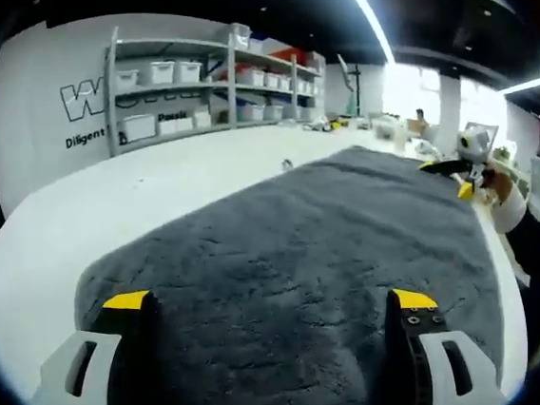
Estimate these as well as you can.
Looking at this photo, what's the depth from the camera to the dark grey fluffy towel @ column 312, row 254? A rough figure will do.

~0.14 metres

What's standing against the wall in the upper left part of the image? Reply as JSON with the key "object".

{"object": "metal shelving unit"}

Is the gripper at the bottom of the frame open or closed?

The gripper is open, with its two fingers well apart.

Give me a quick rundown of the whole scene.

A dark grey fluffy cloth is spread over a white table, with a gripper's yellow-tipped fingers at the bottom of the view. Another gripper-like device with yellow tips is at the right, near someone's hand. Behind the table there are metal shelves with white bins, and bright windows further back.

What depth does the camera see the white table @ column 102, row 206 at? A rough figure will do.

~0.24 metres

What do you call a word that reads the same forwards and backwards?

A palindrome

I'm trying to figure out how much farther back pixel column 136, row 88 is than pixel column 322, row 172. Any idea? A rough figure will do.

~1.10 metres

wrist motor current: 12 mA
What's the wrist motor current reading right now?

12 mA

